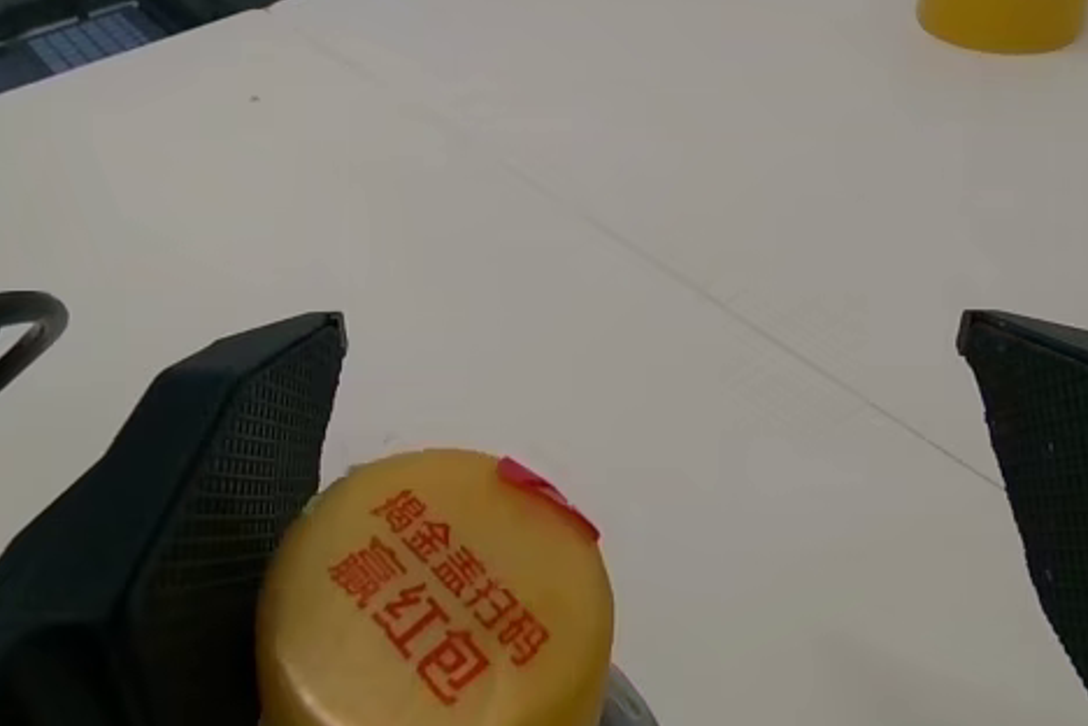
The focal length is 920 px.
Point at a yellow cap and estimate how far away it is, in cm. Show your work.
Position in the image: (433, 613)
Edges: (256, 630), (612, 630)
Size in the image = 612 - 256 = 356 px
True size ≈ 2.8 cm
Distance = focal length * true size / size in the image = 920 * 2.8 / 356 = 7.2 cm
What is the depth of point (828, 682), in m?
0.227
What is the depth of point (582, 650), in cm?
7.1
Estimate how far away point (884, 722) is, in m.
0.217
